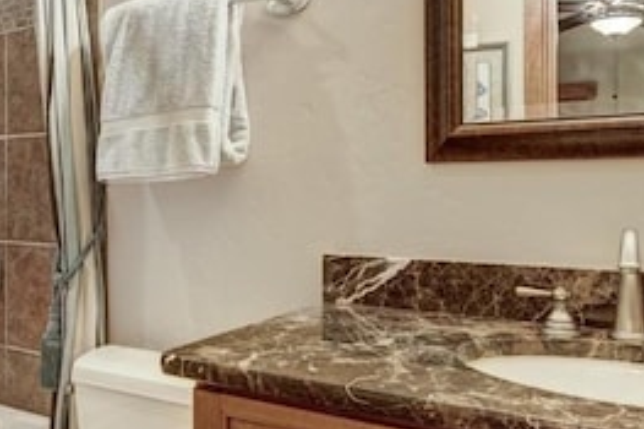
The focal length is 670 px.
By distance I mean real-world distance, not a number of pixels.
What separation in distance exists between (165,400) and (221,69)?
67cm

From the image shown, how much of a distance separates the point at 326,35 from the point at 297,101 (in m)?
0.14

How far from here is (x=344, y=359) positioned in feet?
2.97

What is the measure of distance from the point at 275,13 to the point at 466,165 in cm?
51

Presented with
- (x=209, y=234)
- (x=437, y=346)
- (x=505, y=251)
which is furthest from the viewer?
(x=209, y=234)

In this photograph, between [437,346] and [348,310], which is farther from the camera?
[348,310]

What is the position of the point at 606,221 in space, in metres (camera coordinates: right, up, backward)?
(0.45, -0.01, -1.18)

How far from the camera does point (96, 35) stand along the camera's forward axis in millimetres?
1646

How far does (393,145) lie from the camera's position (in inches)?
51.9

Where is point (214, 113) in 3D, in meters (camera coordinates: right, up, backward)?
(-0.22, 0.20, -1.33)

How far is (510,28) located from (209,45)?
565 mm

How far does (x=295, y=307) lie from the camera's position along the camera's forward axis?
4.63ft

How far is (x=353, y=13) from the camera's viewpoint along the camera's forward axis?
4.41 ft

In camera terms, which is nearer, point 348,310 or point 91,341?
point 348,310

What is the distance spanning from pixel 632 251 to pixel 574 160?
18cm

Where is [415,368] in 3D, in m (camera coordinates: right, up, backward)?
(0.11, -0.19, -0.87)

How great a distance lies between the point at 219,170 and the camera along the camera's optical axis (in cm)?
144

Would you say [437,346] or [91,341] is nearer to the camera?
[437,346]

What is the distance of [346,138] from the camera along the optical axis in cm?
136

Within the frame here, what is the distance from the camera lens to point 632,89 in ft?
3.83

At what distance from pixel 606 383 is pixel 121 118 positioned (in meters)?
1.03

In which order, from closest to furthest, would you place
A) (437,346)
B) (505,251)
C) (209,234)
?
(437,346), (505,251), (209,234)

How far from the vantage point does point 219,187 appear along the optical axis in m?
1.50
